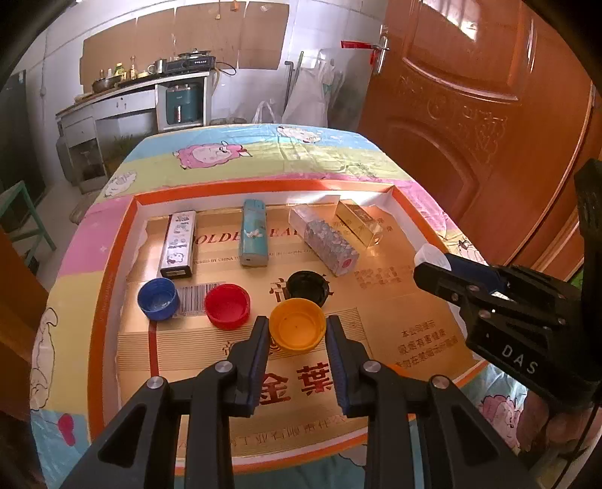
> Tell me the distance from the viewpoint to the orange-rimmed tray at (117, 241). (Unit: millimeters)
146 mm
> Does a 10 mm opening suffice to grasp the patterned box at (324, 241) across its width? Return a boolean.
false
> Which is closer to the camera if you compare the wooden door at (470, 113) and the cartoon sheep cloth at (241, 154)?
the cartoon sheep cloth
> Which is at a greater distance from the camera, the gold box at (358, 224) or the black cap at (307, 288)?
the gold box
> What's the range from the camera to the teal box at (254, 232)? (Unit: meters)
0.194 m
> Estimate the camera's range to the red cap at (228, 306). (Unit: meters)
0.147 m
